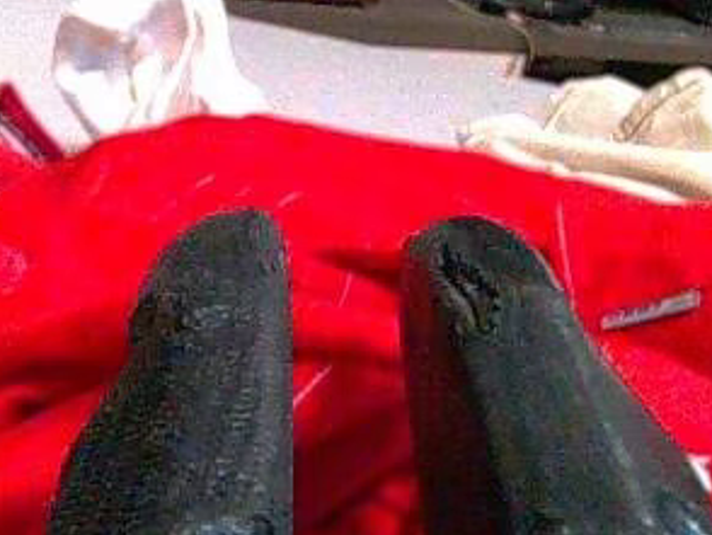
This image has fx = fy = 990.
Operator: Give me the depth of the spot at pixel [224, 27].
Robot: 36.0cm
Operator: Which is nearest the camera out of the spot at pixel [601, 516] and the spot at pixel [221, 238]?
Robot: the spot at pixel [601, 516]
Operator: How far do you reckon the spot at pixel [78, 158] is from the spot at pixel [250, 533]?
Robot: 18.8cm
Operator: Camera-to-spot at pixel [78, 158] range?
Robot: 23.5cm
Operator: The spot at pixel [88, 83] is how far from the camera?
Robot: 37.3cm
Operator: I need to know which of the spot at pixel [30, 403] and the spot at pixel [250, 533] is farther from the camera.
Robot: the spot at pixel [30, 403]
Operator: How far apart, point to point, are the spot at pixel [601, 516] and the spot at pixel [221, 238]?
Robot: 4.1cm
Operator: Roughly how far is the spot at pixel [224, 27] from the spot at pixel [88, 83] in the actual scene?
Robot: 5.9cm
